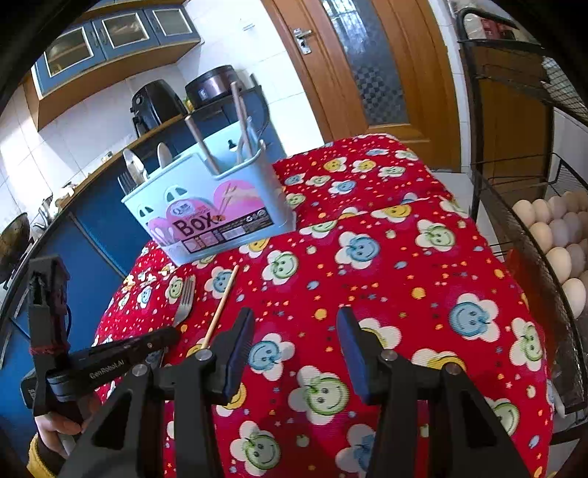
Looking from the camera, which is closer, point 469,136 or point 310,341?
point 310,341

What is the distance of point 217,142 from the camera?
235 millimetres

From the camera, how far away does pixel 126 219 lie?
57.9 cm

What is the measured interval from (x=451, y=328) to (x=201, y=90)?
55.06 inches

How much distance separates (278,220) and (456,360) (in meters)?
0.217

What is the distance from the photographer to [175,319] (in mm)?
225

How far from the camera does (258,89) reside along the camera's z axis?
1119mm

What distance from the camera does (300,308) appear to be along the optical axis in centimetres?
18.0

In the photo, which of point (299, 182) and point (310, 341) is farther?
point (299, 182)

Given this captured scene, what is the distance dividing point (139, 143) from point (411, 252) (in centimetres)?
84.0

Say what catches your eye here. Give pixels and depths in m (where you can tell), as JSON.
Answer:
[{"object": "box", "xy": [213, 217], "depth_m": 0.237}, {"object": "wooden door", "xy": [368, 66]}, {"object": "blue counter", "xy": [92, 221]}]

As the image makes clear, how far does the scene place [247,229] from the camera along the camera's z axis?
0.252 m

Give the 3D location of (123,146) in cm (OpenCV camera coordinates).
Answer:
(-95.5, -60.4, 87.3)

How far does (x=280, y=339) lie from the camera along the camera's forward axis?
16.6 cm

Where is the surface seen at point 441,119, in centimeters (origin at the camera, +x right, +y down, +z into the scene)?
(83.5, -77.0, 90.2)

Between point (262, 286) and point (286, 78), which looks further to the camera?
point (286, 78)

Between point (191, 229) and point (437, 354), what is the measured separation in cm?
26.9

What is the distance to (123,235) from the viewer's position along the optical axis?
571 millimetres
